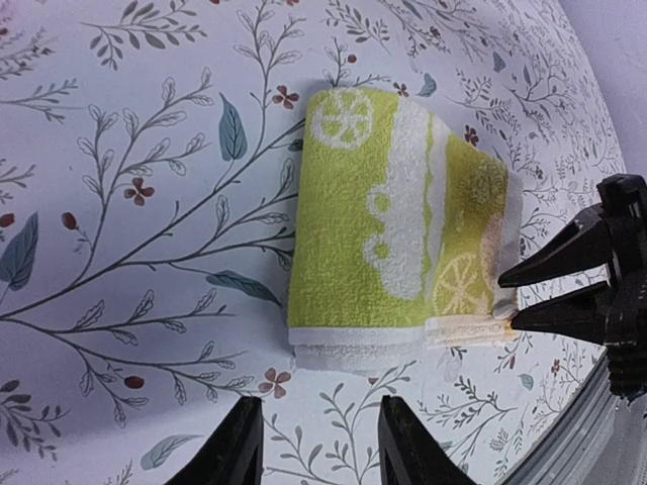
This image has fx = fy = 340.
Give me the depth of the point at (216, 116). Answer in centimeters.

15.0 centimeters

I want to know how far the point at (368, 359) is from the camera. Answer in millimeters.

128 millimeters

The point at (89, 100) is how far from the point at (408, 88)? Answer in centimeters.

18.8 centimeters

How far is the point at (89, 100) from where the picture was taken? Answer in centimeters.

12.4 centimeters

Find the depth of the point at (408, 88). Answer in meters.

0.209 meters

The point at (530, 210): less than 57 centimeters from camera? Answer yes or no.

Yes

